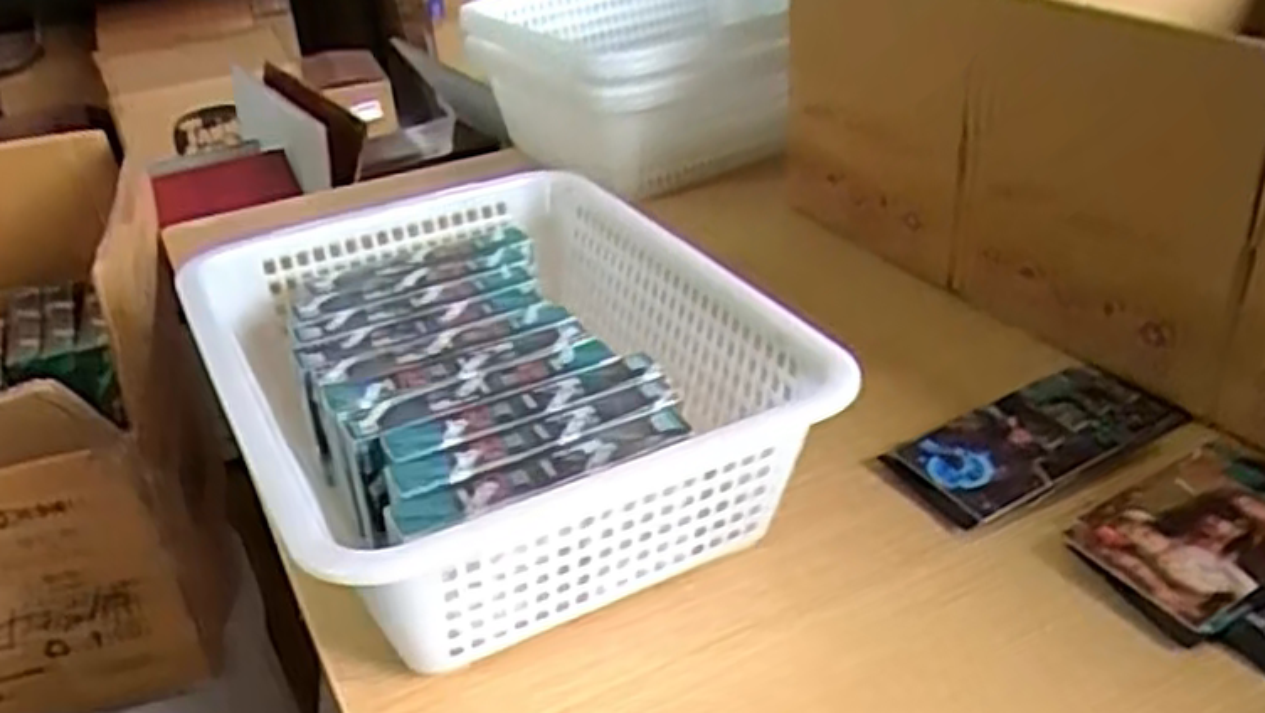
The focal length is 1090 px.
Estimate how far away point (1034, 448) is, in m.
0.60
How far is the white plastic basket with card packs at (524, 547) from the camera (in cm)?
60.9
